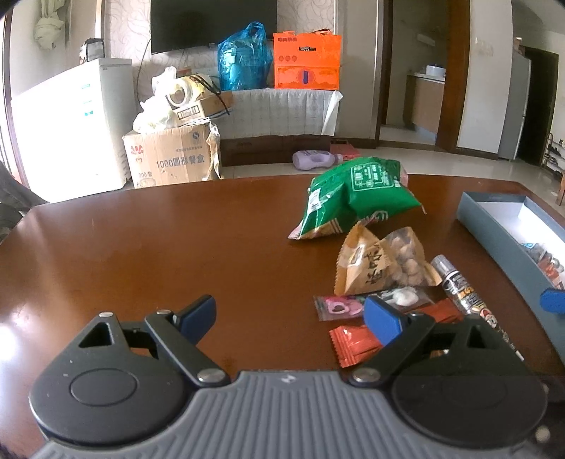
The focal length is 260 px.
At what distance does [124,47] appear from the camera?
1375mm

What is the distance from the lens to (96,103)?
1095mm

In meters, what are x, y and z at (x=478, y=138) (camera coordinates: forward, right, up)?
(2.351, 2.261, 1.141)

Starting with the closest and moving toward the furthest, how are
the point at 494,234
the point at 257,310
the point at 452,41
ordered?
1. the point at 257,310
2. the point at 494,234
3. the point at 452,41

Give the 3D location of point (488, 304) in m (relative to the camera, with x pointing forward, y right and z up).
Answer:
(0.198, 0.200, -0.069)

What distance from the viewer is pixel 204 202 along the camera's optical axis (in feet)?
1.153

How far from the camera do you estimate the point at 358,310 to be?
0.659ft

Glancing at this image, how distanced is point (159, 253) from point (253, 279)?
4.41 inches

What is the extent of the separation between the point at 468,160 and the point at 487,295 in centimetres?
285.6

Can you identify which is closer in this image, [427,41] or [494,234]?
[494,234]

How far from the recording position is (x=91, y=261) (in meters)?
0.244

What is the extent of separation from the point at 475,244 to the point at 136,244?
16.47 inches

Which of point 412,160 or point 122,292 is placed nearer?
point 122,292

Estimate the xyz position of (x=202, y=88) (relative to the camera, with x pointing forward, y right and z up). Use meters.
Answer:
(1.158, -0.435, 0.760)

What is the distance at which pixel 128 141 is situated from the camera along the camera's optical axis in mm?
1159

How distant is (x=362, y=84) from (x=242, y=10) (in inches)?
44.80

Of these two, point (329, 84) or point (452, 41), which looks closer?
point (329, 84)

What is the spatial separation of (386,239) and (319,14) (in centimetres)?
216.4

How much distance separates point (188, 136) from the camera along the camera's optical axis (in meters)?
1.192

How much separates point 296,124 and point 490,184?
1375 millimetres

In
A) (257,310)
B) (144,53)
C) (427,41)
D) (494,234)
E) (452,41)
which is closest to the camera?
(257,310)

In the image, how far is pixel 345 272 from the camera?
0.212 meters

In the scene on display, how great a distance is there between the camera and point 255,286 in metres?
0.227
